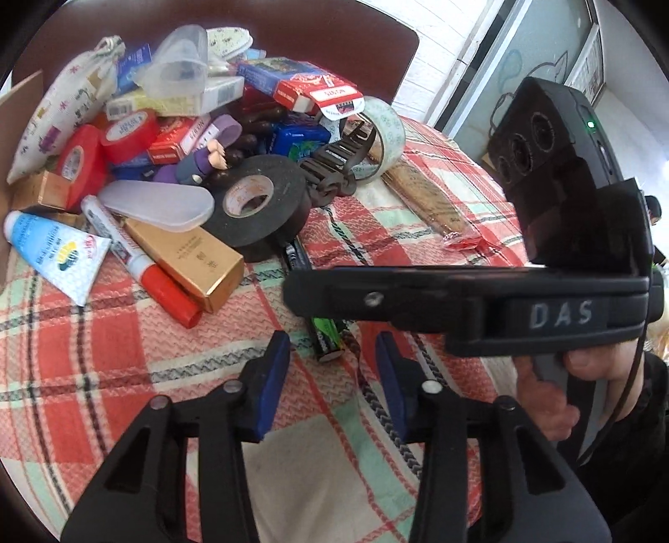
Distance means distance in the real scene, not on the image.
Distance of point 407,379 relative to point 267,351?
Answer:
0.057 m
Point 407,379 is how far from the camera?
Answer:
0.085 m
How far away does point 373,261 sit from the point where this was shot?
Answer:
0.194 m
